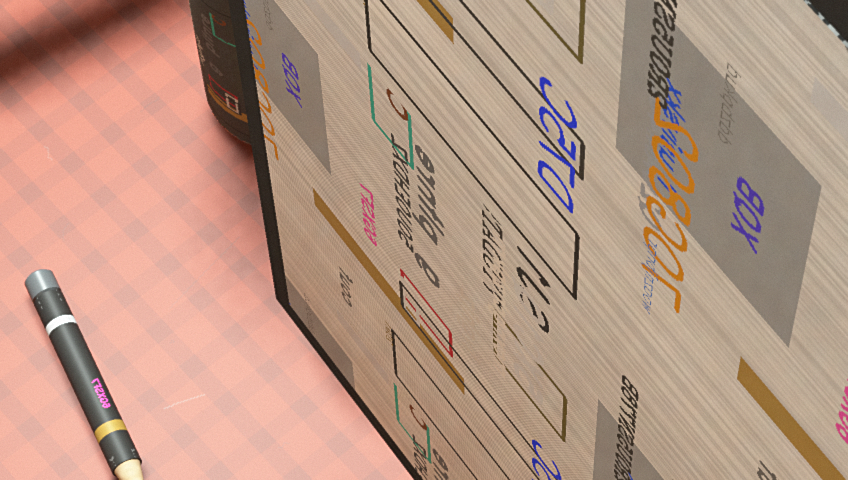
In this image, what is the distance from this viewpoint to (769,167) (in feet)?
1.272

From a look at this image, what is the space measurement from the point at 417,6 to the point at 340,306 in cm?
18.9

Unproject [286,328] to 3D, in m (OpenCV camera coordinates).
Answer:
(-0.042, 0.027, 0.814)

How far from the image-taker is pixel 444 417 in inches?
24.98

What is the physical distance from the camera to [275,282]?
71.8 centimetres

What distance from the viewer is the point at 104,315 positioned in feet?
2.685

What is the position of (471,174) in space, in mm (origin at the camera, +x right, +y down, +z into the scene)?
(9, -13, 514)

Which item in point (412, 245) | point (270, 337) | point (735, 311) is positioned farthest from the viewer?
point (270, 337)

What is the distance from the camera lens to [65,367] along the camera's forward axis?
0.802 m

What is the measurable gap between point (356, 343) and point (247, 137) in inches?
7.12

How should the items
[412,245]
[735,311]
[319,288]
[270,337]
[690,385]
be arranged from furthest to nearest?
[270,337] > [319,288] > [412,245] > [690,385] > [735,311]

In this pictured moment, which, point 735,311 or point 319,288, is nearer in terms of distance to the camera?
point 735,311

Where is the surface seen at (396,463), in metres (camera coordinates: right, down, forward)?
(-0.008, 0.066, 0.791)

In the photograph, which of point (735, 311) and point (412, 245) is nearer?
point (735, 311)

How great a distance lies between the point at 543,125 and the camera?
18.22 inches

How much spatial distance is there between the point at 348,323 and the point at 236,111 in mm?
175

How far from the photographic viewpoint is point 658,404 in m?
0.490

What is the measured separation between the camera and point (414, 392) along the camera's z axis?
64.7 centimetres

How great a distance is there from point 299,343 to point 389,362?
0.162 m

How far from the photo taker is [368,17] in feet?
1.696

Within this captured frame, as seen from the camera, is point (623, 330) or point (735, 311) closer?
point (735, 311)

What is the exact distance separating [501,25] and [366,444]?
355 millimetres

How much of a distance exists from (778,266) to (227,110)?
444 mm
